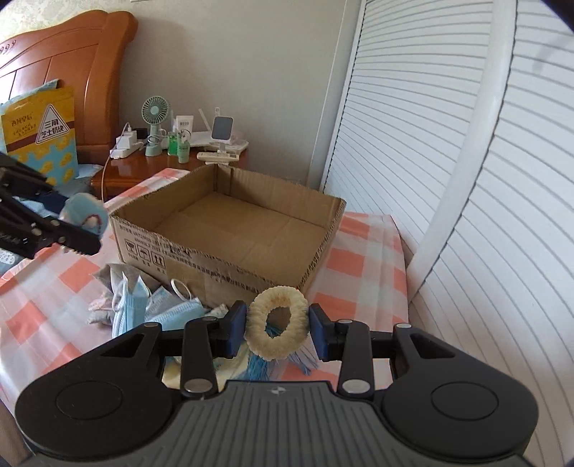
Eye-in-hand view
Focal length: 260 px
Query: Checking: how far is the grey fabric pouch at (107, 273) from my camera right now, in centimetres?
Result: About 28.4 centimetres
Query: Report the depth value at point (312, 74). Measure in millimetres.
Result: About 870 millimetres
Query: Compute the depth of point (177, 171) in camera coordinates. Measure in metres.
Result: About 0.603 metres
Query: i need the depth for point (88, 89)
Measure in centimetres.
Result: About 64.0 centimetres
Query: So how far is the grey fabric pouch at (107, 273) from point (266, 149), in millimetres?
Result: About 904 millimetres
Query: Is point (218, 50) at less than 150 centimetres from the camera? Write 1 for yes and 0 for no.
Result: 1
